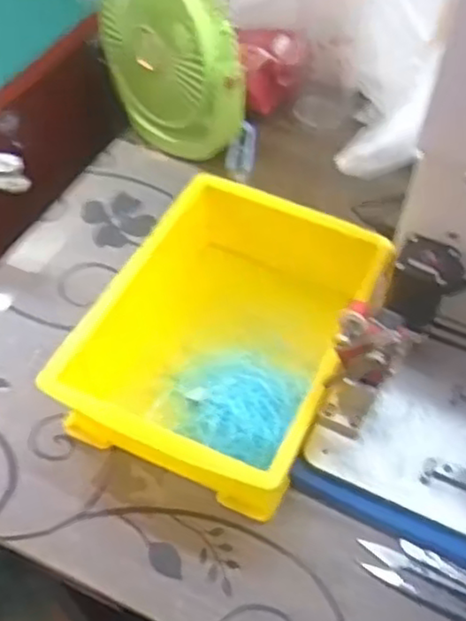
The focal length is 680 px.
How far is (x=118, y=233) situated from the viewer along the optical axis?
65.5cm

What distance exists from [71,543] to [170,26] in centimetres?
45.3

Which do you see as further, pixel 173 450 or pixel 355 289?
pixel 355 289

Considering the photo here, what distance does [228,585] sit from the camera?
45.2 cm

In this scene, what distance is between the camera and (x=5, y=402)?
1.770 ft

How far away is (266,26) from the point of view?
75.8cm

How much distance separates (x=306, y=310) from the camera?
0.577 meters

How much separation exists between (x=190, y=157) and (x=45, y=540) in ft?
1.298

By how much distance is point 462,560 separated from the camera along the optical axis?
44.7 centimetres

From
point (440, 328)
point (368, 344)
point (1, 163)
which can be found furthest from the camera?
point (1, 163)

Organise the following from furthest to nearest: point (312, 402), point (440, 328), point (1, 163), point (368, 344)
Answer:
point (1, 163), point (440, 328), point (312, 402), point (368, 344)

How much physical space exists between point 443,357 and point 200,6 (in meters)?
0.369

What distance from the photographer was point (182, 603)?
44.4 centimetres

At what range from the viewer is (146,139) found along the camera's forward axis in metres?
0.726

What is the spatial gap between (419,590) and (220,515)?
145mm

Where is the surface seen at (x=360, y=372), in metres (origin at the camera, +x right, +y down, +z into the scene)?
(0.081, 0.040, 0.428)

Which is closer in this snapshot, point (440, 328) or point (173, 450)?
point (173, 450)

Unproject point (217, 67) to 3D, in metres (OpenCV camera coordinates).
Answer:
(-0.013, -0.217, 0.625)

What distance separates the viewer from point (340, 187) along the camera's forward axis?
0.783m

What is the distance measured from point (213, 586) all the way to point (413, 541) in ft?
0.462

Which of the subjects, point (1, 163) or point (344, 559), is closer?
point (344, 559)

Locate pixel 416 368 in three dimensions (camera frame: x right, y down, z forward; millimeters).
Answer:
(143, 45, 523)

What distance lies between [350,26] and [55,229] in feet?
1.124
